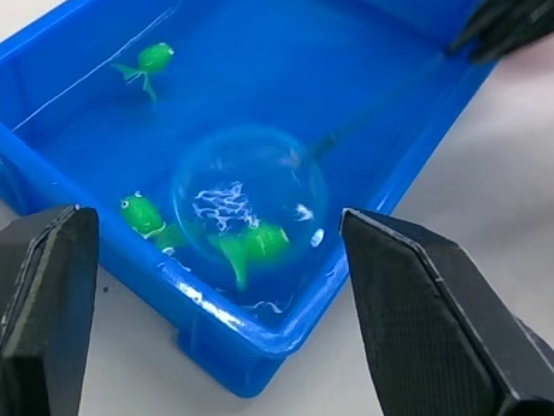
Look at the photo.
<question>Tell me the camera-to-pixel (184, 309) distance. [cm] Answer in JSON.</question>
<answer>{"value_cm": 20.5}</answer>
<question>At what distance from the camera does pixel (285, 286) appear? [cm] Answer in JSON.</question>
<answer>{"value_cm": 24.3}</answer>
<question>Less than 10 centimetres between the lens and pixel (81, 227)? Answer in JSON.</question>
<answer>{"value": true}</answer>
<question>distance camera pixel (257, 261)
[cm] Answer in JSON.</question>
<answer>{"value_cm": 24.1}</answer>
